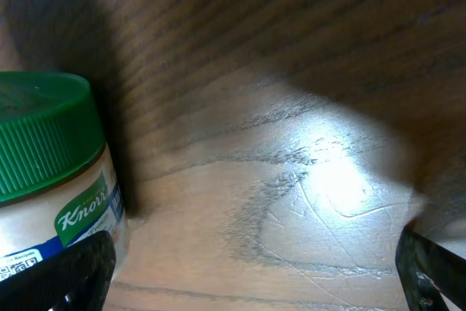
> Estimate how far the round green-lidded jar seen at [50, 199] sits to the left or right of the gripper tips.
Left by 62 mm.
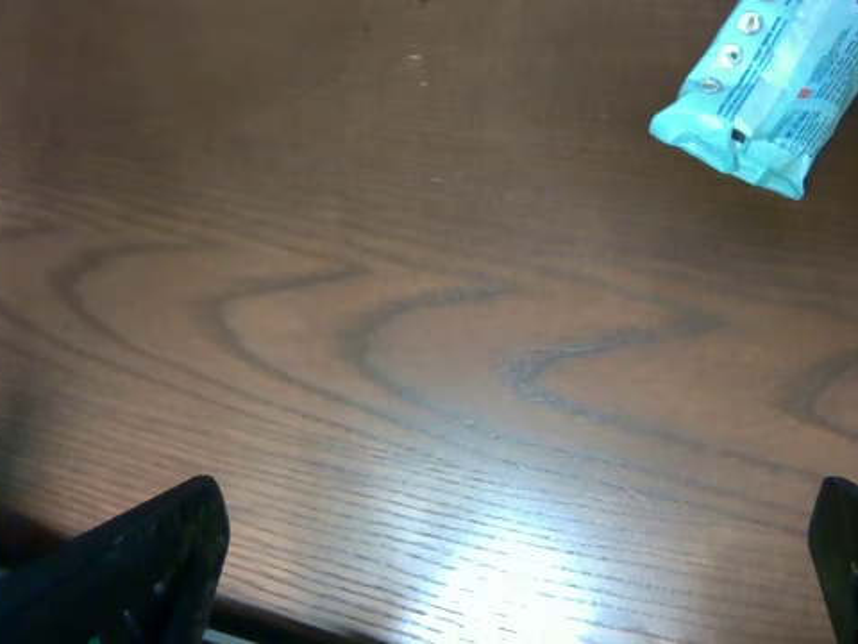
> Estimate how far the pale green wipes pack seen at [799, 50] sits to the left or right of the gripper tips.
Right by 137 mm.
